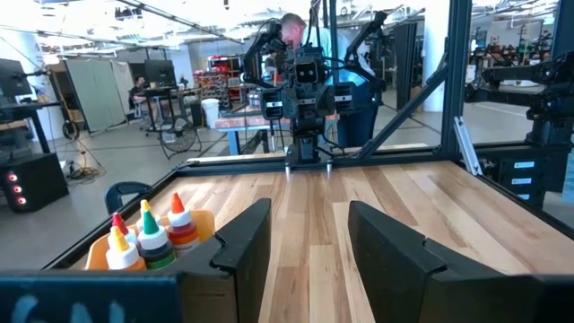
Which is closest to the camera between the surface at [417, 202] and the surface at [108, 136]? surface at [417, 202]
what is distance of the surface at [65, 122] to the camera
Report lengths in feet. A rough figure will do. 13
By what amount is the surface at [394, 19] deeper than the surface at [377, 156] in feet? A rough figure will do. 10
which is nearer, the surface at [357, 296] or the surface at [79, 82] surface at [357, 296]
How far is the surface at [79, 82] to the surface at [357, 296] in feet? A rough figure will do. 17
